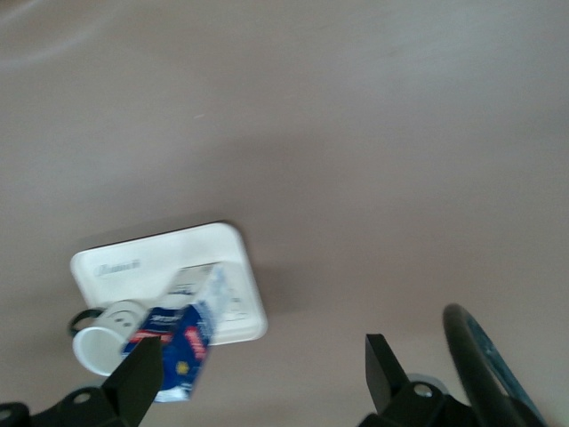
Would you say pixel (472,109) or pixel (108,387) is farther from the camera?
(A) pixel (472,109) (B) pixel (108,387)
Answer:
A
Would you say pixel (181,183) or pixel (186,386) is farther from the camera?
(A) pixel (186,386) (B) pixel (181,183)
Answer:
B
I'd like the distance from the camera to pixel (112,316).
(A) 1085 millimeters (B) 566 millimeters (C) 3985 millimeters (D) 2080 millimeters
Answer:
B
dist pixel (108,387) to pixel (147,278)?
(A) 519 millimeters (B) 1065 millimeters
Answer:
A
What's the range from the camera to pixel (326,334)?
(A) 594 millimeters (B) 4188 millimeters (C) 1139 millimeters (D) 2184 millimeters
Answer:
A
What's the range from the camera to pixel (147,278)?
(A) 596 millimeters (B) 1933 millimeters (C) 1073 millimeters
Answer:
A
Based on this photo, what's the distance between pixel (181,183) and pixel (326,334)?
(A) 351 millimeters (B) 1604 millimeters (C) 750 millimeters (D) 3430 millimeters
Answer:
A
